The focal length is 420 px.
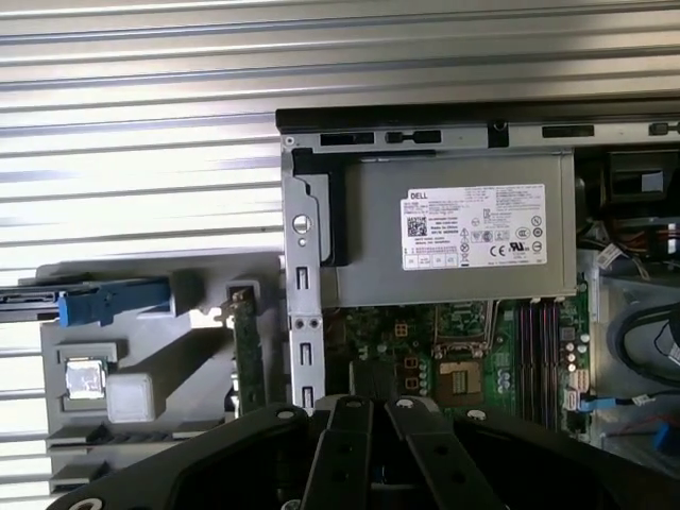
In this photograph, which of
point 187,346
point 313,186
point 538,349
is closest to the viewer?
point 313,186

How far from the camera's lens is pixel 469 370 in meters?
0.369

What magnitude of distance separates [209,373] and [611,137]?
346mm

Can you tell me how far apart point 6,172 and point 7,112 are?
0.176ft

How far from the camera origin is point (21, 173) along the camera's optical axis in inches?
14.77

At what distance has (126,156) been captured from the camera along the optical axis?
0.374 meters

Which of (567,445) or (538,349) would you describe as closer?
(567,445)

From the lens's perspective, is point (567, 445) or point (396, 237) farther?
point (396, 237)

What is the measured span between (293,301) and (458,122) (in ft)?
0.397

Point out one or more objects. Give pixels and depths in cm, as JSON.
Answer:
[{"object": "ram", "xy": [248, 351], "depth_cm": 32.0}]

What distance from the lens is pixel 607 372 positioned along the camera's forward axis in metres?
0.385

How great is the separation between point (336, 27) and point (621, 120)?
9.99 inches

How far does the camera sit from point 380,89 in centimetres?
37.1

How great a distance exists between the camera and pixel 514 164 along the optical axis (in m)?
0.221

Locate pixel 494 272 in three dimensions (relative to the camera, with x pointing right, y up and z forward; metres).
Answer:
(0.082, -0.007, 0.224)

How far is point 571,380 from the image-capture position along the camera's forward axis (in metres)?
0.367

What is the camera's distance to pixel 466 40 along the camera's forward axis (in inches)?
14.51

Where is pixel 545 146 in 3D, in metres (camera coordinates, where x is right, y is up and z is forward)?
(0.104, 0.058, 0.212)
